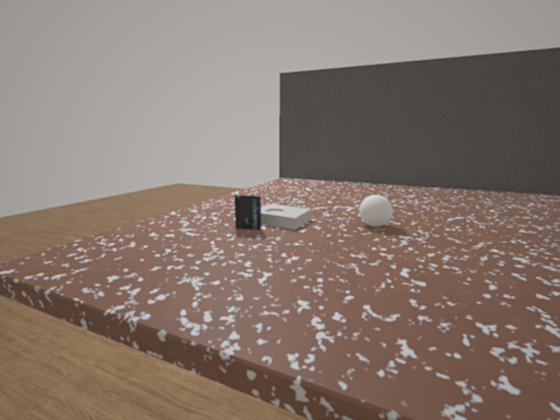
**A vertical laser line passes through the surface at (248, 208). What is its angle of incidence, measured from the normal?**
roughly 90°

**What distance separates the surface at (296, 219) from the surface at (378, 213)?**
roughly 14.1 centimeters

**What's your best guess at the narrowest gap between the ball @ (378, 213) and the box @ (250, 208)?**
roughly 17.9 centimeters

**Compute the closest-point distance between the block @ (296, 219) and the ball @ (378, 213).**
roughly 9.1 centimeters

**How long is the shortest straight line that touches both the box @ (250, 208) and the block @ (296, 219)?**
roughly 2.3 centimeters

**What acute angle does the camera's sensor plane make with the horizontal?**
roughly 76°

